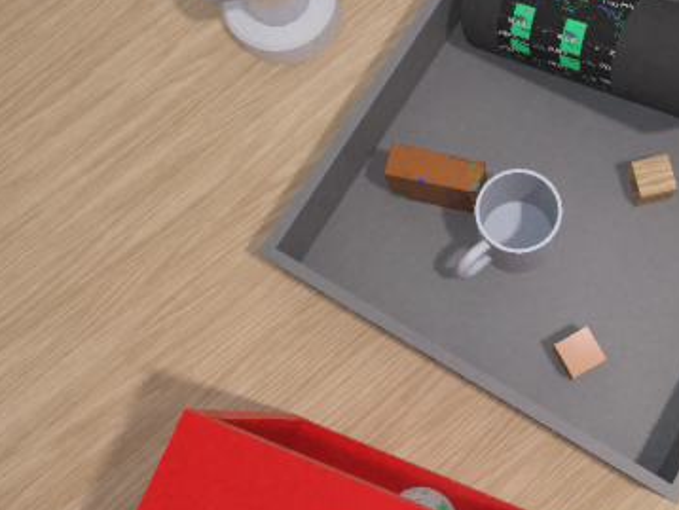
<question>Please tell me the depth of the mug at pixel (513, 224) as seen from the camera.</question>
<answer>Approximately 27.3 inches</answer>
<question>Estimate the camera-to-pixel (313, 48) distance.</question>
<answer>Approximately 30.1 inches</answer>
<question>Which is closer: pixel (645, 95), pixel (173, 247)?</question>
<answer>Pixel (645, 95)</answer>
